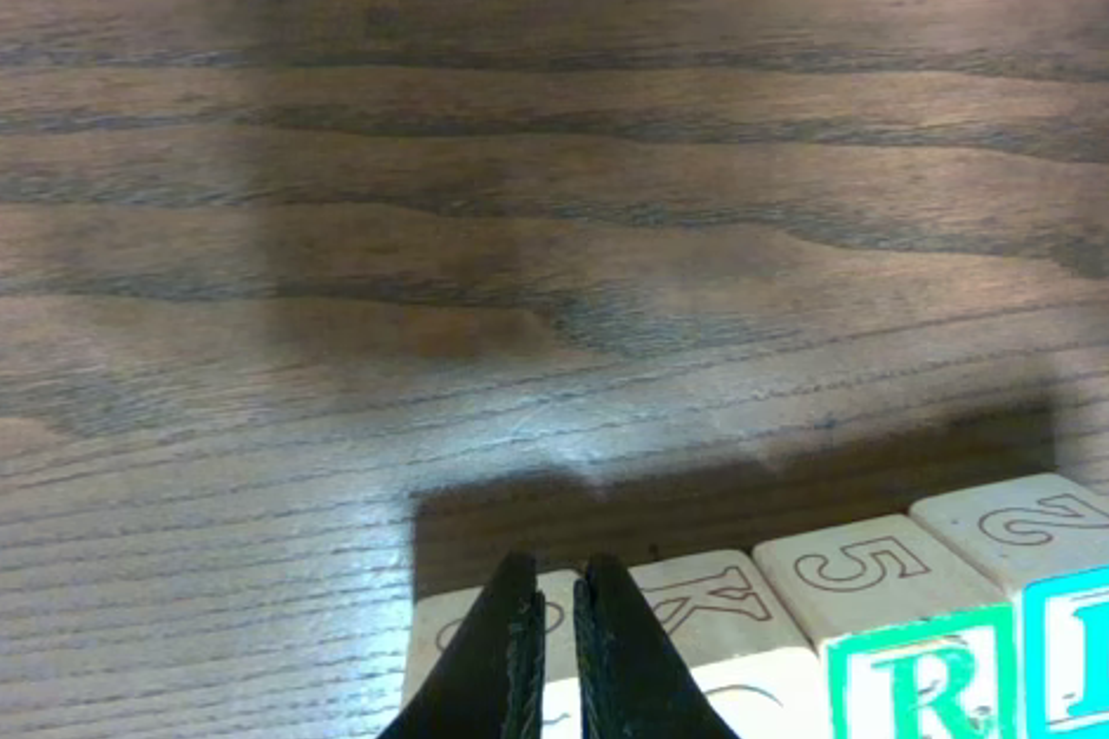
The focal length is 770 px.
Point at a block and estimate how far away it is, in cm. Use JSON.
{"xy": [904, 615], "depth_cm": 11.3}
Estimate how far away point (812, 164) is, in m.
0.127
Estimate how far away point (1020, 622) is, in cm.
11.3
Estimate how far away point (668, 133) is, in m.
0.124
